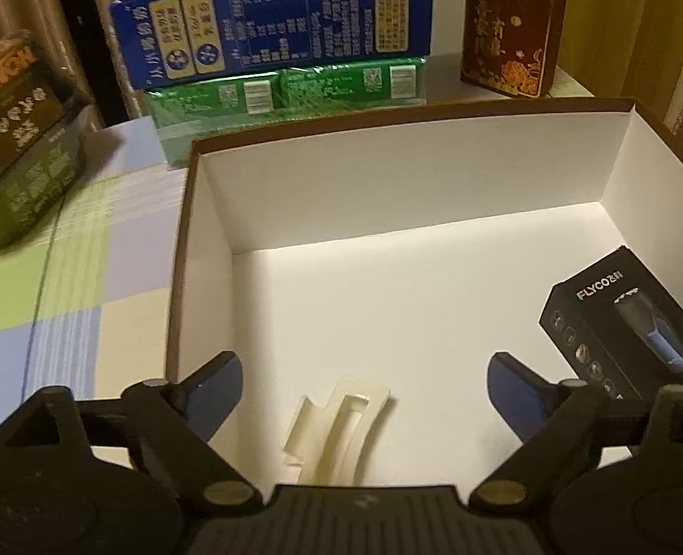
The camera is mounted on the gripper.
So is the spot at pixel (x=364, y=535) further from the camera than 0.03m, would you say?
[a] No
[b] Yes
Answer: b
